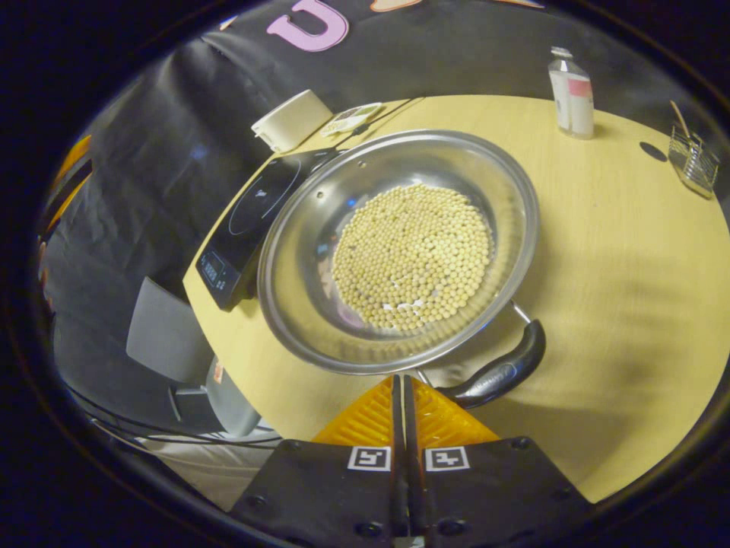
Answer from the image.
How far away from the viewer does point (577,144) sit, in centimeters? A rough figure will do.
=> 19
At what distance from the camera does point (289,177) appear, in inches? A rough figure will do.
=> 14
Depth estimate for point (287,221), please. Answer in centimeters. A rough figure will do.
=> 26
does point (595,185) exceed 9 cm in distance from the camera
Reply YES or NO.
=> YES
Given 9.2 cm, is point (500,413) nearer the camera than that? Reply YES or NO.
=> NO
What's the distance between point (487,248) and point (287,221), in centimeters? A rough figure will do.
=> 21
